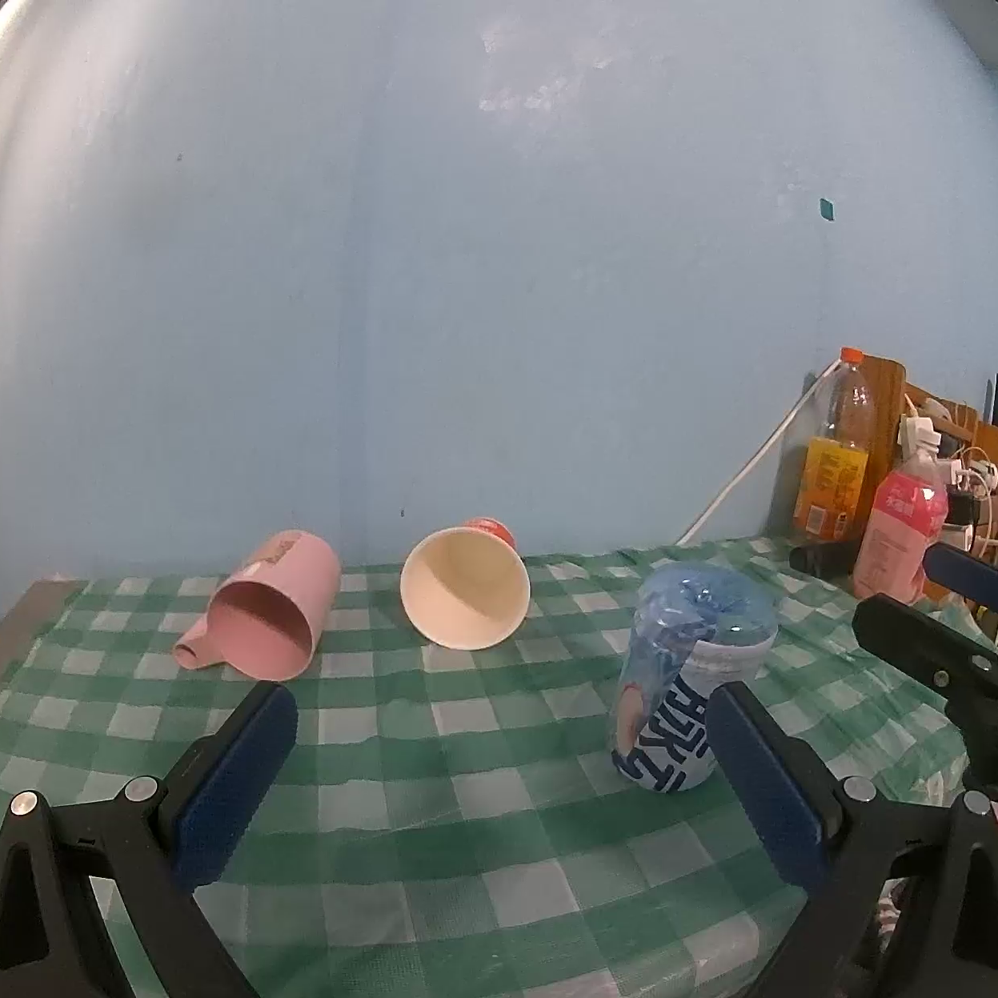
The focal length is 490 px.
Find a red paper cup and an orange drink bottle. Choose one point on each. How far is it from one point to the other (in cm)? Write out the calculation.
Red paper cup: at (466, 589), depth ≈ 38.1 cm
Orange drink bottle: at (835, 457), depth ≈ 49.3 cm
Gap across the image ≈ 45.9 cm
Depth gap = 49.3 - 38.1 = 11.2 cm
Total distance = √(gap across the image² + depth gap²) = √(45.9² + 11.2²) = 47.2 cm
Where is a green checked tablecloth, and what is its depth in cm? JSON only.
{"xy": [438, 769], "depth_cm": 23.7}
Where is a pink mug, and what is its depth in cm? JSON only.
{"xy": [270, 617], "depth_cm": 31.4}
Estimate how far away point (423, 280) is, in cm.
37.8
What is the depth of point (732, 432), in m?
0.529
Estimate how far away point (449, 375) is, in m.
0.418
